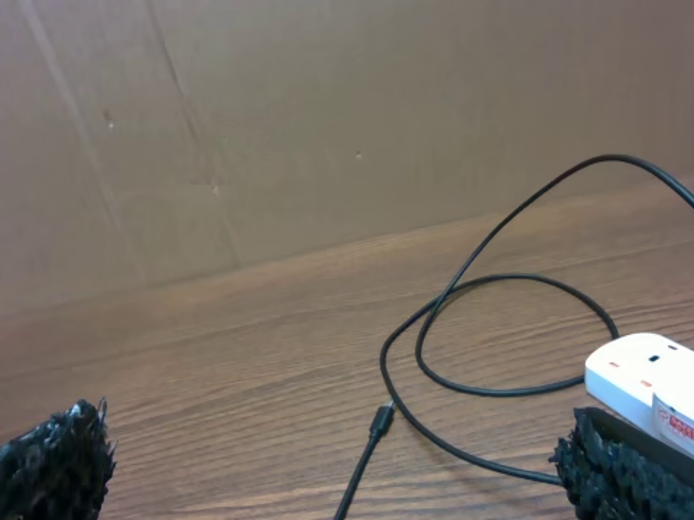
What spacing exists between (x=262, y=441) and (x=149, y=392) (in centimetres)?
15.3

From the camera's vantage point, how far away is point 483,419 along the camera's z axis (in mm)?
324

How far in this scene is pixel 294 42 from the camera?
54.7cm

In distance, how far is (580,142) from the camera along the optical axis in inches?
23.55

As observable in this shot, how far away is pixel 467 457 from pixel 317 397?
0.447ft

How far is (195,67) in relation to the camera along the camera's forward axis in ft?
1.832

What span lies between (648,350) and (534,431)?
3.70 inches

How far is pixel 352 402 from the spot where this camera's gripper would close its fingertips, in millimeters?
284

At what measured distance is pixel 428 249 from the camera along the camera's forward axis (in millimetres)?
579

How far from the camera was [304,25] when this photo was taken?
21.20 inches

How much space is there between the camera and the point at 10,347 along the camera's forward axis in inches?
23.79

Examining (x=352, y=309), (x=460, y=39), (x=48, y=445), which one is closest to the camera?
(x=48, y=445)

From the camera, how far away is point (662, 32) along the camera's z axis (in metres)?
0.543

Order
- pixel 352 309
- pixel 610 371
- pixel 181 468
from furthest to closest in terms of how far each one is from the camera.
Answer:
pixel 352 309 > pixel 181 468 > pixel 610 371

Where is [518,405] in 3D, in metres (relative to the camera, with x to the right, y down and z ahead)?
(0.120, 0.101, 0.327)

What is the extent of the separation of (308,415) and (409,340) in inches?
4.47

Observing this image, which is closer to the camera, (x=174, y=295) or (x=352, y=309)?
(x=352, y=309)

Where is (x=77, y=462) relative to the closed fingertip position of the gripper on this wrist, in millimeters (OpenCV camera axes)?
(-47, 2, -13)

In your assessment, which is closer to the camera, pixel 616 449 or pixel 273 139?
pixel 616 449

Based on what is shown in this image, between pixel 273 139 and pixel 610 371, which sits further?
pixel 273 139

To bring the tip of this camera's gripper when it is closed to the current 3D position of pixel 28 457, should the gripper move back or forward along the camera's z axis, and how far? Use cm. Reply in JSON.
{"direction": "back", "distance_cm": 2.5}

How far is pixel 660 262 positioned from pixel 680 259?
0.058 ft

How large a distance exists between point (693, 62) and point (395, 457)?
585 mm

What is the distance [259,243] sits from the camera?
655 mm

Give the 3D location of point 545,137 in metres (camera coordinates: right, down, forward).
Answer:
(0.254, -0.156, 0.596)

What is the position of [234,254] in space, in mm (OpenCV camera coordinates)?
(-158, -7, 663)

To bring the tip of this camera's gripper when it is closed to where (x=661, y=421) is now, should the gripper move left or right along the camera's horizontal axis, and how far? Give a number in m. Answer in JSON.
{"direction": "right", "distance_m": 0.170}
